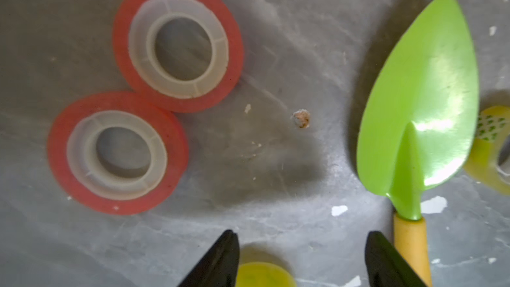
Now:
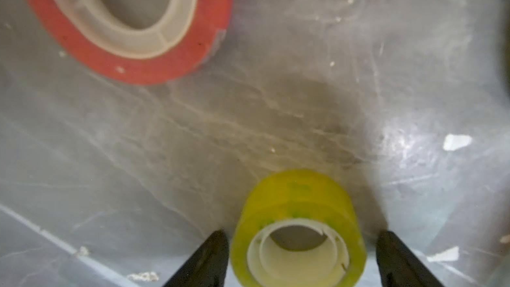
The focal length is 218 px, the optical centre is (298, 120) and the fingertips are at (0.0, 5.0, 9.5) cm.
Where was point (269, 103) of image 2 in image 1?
[217, 206]
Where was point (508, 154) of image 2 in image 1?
[370, 211]
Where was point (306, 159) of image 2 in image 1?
[246, 237]
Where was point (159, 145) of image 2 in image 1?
[140, 245]
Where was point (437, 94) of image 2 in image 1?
[319, 185]
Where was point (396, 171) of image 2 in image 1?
[306, 234]
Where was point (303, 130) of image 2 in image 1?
[241, 219]
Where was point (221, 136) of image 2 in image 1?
[185, 232]
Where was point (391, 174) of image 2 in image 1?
[303, 236]
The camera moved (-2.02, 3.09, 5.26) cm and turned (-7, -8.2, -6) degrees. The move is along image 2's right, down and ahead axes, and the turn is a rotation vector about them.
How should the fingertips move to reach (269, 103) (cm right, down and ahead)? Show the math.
Same point in image 1: (217, 206)
Lens distortion: small, but non-square pixels can throw off triangulation
Depth ≈ 7.6 cm
Right of the camera = (x - centre x) × depth / focal length = (269 - 298) × 7.6 / 218 = -1.0 cm
Down from the camera = (y - centre y) × depth / focal length = (103 - 120) × 7.6 / 218 = -0.6 cm
From the fingertips = (right, down, depth) - fingertips = (-1.0, -0.6, 7.6) - (0.0, 5.0, 9.5) = (-1.0, -5.6, -1.9) cm
Between the fingers? no
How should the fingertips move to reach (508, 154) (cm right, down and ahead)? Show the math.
Same point in image 1: (370, 211)
Lens distortion: small
Without the rotation = (370, 211) rotated by (7, 8.2, 6) degrees = (393, 194)
Parallax in x = 393 - 508 = -115 px
Pixels from centre = 393 - 298 = 95 px
Depth = (focal length × move right - pixels from centre × move ahead) / parallax = (218 × (-2.02) - 95 × 5.26) / (-115) = (-440.36 - 499.7) / (-115) = -940.06 / (-115) = 8.2 cm
Right of the camera = (x - centre x) × depth / focal length = (508 - 298) × 8.2 / 218 = 7.9 cm
Down from the camera = (y - centre y) × depth / focal length = (154 - 120) × 8.2 / 218 = 1.3 cm
From the fingertips = (right, down, depth) - fingertips = (7.9, 1.3, 8.2) - (0.0, 5.0, 9.5) = (7.9, -3.7, -1.3) cm
Between the fingers? no
